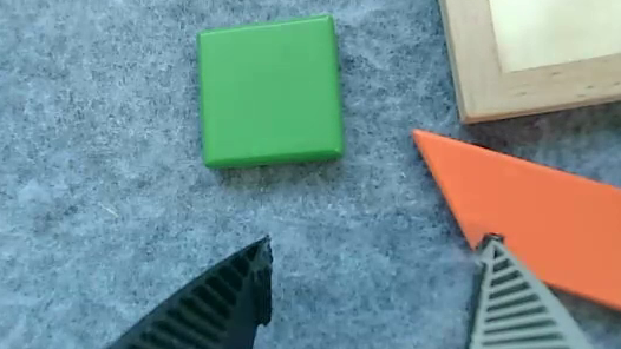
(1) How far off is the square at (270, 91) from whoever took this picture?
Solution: Roughly 13 centimetres
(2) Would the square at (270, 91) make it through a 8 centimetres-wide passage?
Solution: Yes
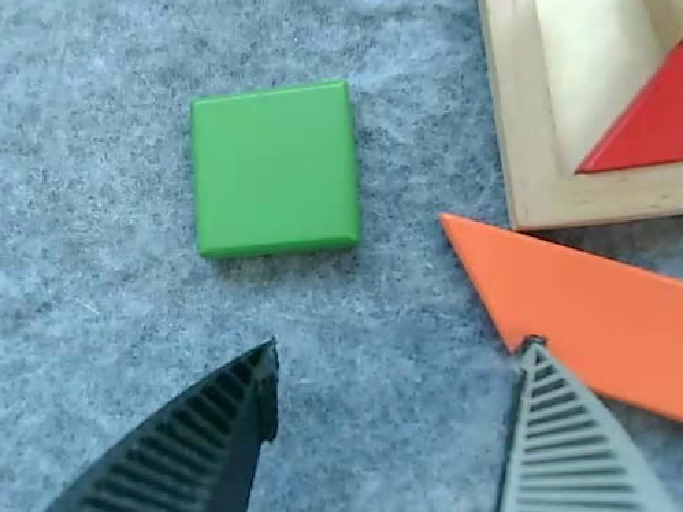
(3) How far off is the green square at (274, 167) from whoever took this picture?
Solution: Roughly 13 centimetres
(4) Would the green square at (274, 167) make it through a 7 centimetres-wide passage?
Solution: Yes
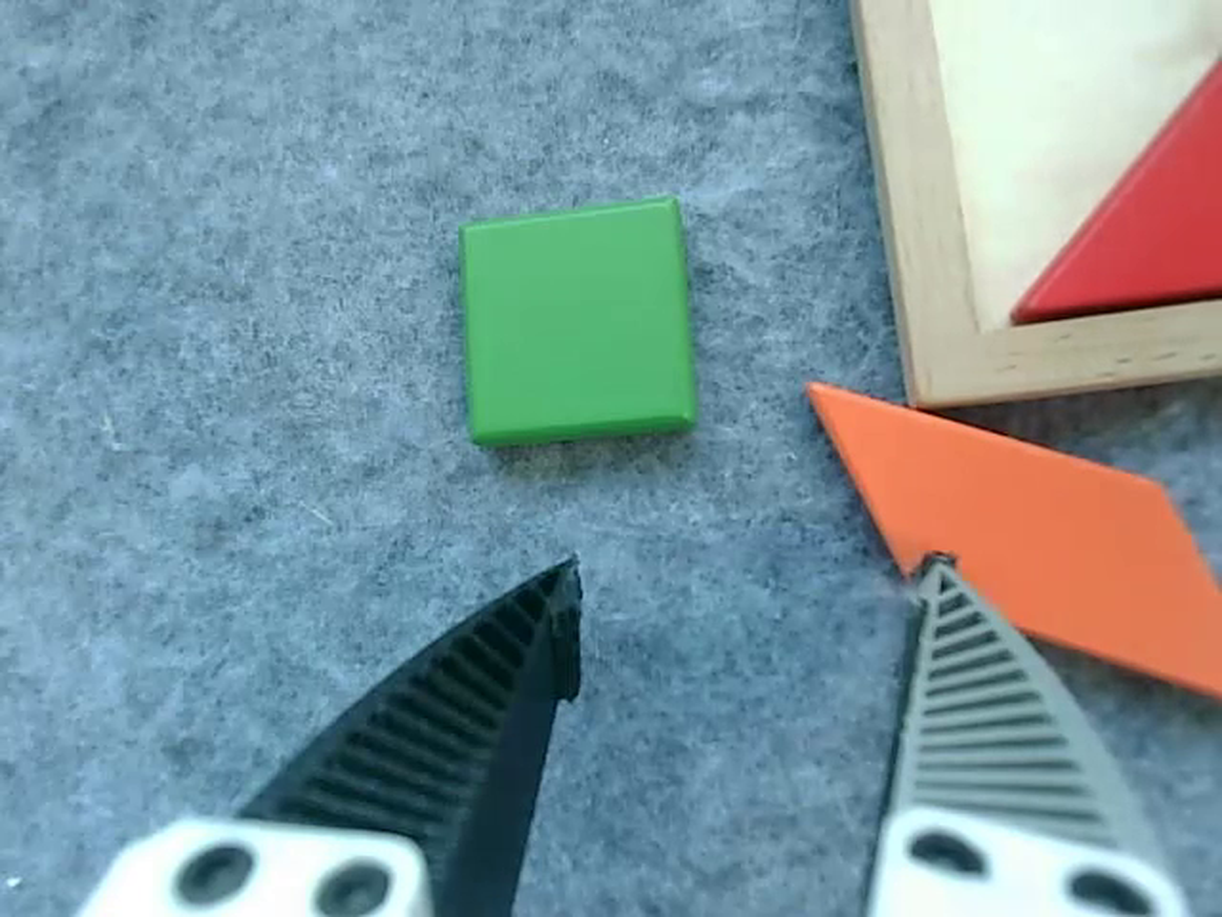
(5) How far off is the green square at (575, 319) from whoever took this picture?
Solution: Roughly 13 centimetres
